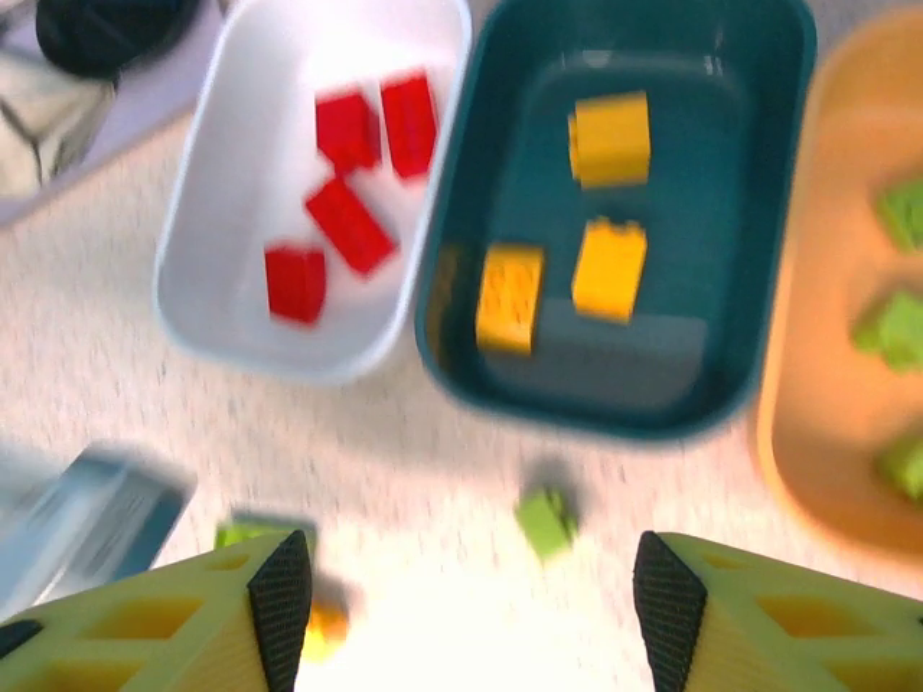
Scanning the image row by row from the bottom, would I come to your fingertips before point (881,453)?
Yes.

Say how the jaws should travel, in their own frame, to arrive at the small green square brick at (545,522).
Move the gripper 40 mm right, 133 mm down and 152 mm forward.

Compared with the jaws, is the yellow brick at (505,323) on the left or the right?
That's right.

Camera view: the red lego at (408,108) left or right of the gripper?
Easy: left.

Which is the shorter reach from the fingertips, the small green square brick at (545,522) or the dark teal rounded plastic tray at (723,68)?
The small green square brick.

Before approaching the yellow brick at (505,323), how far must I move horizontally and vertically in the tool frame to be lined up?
To line the gripper up with the yellow brick at (505,323) in its own frame, it should move 21 mm right and 54 mm down.

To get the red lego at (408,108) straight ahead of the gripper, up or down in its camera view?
Up.

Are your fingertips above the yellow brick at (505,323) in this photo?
No.

